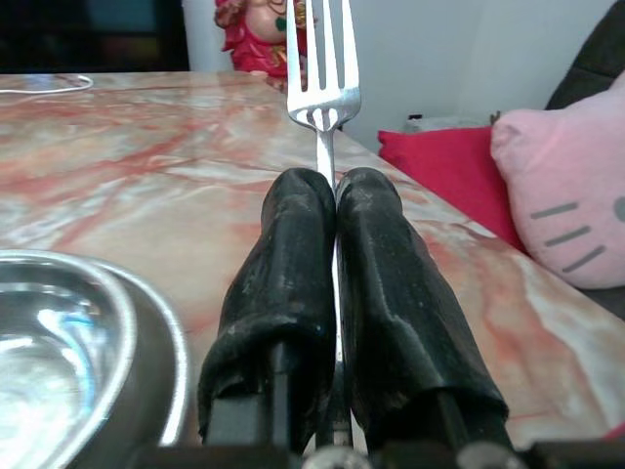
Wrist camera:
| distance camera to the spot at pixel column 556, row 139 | 0.664 metres |
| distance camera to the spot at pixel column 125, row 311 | 0.171 metres |
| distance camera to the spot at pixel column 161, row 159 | 0.405 metres |
